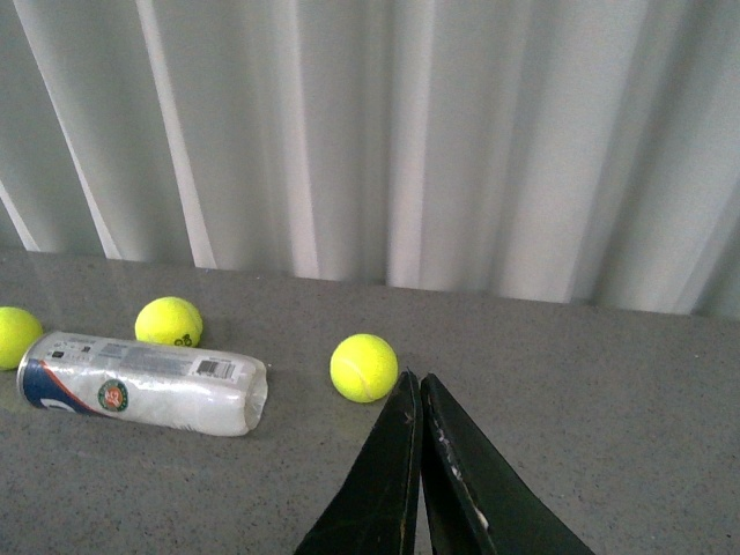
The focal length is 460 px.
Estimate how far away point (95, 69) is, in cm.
55.7
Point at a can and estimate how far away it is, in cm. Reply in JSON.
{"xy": [183, 387], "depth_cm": 40.4}
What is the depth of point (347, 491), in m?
0.066
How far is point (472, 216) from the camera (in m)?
0.610
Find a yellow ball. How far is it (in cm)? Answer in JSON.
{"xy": [363, 367], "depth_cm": 44.6}
